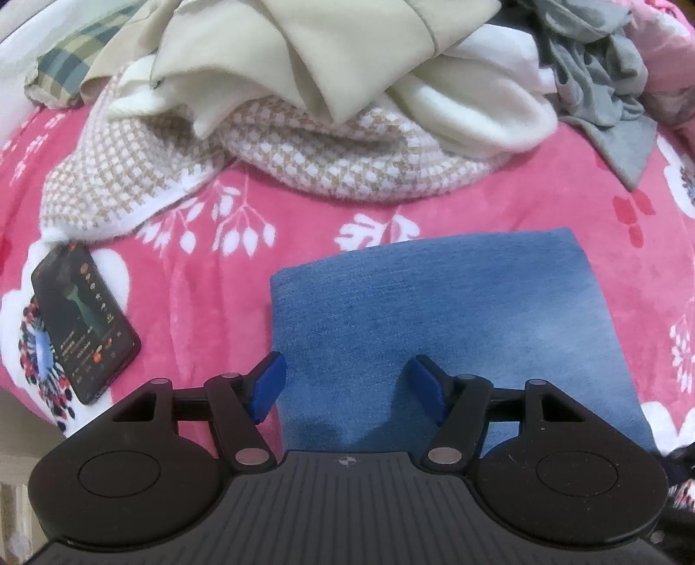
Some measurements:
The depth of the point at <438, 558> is 1.4 inches.
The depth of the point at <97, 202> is 8.1 inches.
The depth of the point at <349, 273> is 5.4 inches.
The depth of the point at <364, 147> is 8.7 inches.
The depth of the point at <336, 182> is 8.9 inches.
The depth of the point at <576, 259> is 6.6 inches.
